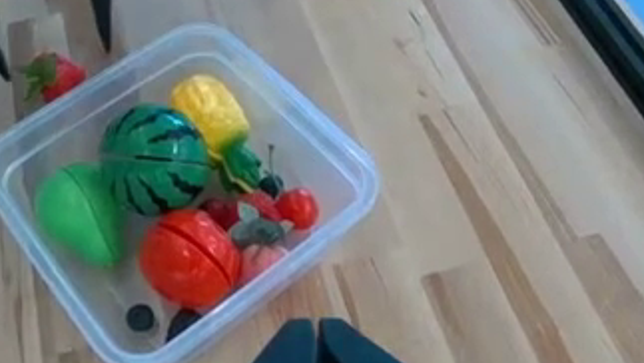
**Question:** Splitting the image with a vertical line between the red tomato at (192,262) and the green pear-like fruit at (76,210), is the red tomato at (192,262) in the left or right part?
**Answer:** right

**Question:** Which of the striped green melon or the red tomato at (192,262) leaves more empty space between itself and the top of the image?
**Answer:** the red tomato

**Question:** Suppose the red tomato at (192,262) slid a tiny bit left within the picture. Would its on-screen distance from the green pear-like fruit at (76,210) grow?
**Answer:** no

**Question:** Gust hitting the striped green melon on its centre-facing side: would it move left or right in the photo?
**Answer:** left

